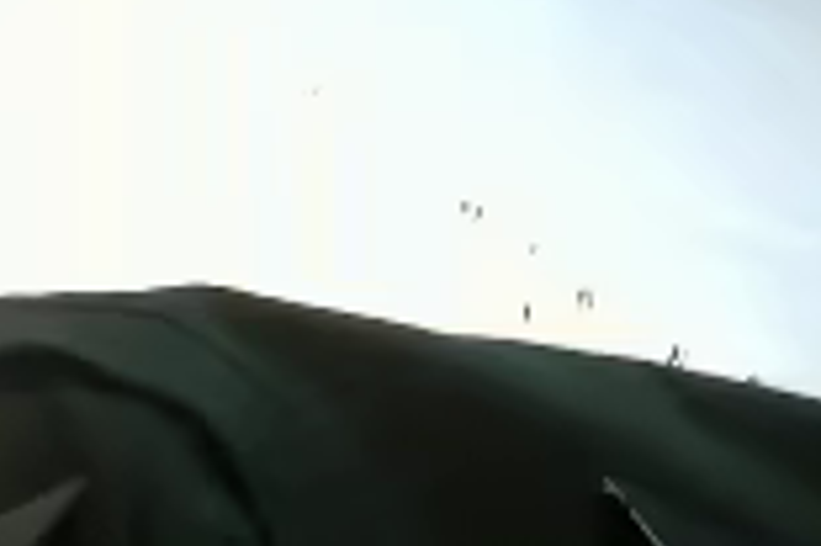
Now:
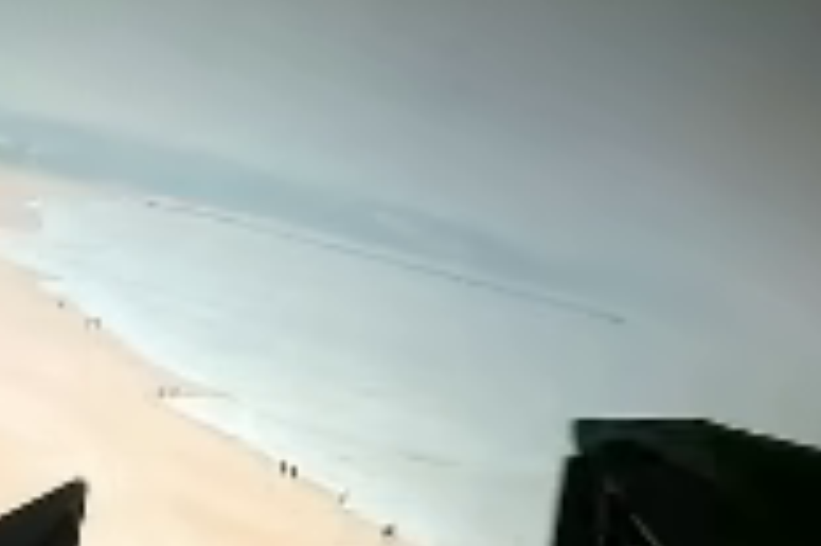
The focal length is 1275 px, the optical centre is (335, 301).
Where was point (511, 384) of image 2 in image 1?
[731, 109]
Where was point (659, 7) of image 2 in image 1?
out of view
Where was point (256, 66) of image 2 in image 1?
out of view
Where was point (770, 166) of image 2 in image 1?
out of view
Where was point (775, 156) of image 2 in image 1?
out of view
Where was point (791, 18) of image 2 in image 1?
out of view
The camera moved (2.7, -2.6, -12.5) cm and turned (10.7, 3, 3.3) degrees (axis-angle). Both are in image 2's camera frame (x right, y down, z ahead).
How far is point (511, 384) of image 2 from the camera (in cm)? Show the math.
Same point in image 1: (731, 109)
Lens distortion: small
Without the rotation = (731, 109) rotated by (-10.7, -3, -3.3) degrees = (650, 330)
Shift in x = 650 − 511 = 139 px
Pixels from centre = 650 − 335 = 315 px
Depth = (focal length × move right − pixels from centre × move ahead) / shift = (1275 × 2.7 − 315 × (-12.5)) / 139 = (3442.5 − (-3937.5)) / 139 = 7380 / 139 = 53.1 cm
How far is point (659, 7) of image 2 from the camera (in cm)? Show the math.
Same point in image 1: out of view, so can't triangulate
Depth ≈ 60.1 cm
